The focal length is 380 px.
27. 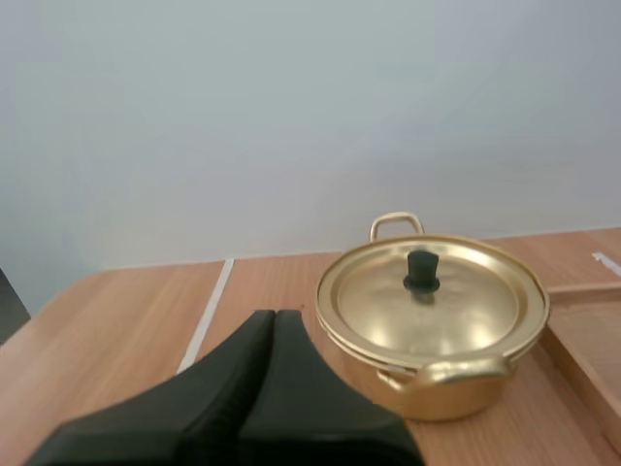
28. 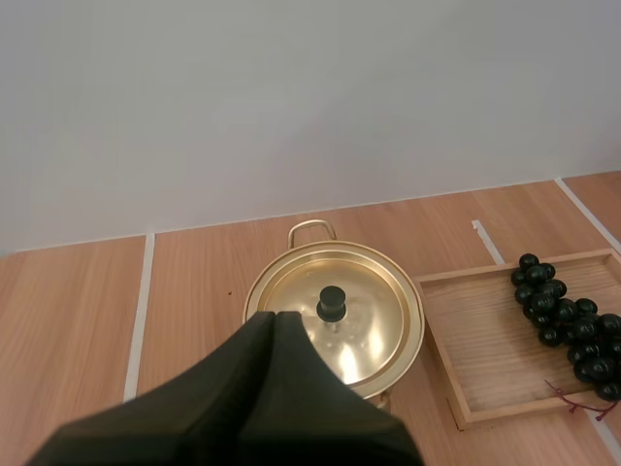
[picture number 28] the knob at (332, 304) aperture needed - 25mm
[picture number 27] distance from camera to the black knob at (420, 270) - 277mm
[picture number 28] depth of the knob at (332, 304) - 333mm
